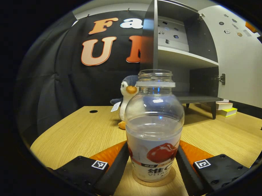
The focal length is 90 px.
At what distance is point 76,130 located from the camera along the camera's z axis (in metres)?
0.317

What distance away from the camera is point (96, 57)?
2.146 ft

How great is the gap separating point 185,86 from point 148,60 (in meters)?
0.366

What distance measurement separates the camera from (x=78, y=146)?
22.1 cm

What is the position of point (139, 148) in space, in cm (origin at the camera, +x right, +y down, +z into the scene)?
(0.6, 5.9, 8.1)

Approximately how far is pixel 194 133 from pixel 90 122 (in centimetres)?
44.8

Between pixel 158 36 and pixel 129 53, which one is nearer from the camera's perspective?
pixel 158 36

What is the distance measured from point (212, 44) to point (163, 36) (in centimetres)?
34.5

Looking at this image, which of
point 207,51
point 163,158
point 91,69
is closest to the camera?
point 163,158

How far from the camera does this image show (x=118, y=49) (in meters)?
0.640

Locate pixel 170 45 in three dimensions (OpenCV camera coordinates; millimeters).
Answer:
(256, -424, 501)

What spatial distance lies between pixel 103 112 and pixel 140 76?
52.1cm

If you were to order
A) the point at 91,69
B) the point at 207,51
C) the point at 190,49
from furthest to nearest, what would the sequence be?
1. the point at 91,69
2. the point at 190,49
3. the point at 207,51

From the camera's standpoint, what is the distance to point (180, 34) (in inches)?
19.15

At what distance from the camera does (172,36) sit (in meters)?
0.491

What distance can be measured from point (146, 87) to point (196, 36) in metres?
0.719

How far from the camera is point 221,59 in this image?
0.237 metres

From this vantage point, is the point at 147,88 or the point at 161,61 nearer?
the point at 147,88

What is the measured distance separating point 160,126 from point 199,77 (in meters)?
0.546

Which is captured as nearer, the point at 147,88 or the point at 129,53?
the point at 147,88

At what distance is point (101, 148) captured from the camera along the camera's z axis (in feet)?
0.749

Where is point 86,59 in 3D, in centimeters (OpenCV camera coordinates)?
(-40.1, -36.1, 65.7)

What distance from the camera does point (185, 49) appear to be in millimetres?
503
